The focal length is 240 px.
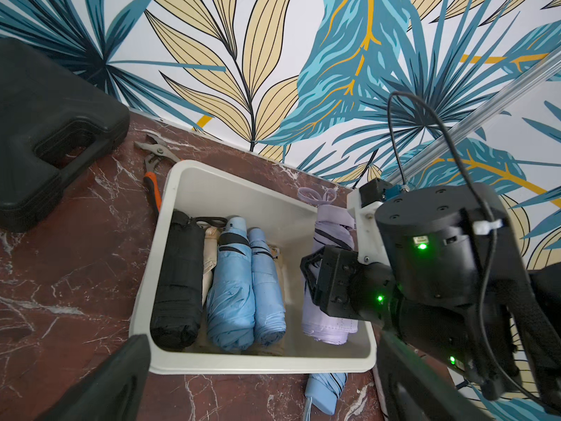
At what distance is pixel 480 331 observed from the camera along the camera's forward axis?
16.0cm

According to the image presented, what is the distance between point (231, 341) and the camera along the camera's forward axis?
10.69 inches

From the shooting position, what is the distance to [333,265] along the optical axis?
0.825 feet

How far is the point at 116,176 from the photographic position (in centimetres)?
37.2

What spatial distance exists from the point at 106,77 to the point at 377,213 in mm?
540

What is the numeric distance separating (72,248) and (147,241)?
92 mm

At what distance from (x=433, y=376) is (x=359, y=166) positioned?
800 millimetres

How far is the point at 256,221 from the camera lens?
39.1cm

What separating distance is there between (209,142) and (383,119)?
0.48 metres

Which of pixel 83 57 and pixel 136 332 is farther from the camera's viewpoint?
pixel 83 57

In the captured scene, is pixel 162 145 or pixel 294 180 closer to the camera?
pixel 162 145

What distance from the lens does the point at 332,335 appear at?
28.5 centimetres

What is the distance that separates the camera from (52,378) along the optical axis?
22.6cm

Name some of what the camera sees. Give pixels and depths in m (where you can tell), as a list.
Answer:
- lilac umbrella (329, 323)
- off-white storage box (252, 364): 0.213 m
- black umbrella (178, 277): 0.247 m
- black moulded case (8, 134): 0.251 m

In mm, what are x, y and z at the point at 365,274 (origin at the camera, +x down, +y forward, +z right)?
(62, 249, 85)

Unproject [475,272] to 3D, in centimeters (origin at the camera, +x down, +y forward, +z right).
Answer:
(3.6, 15.6, 11.9)

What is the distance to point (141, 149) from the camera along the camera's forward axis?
0.43m

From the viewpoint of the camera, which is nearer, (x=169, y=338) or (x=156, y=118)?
(x=169, y=338)
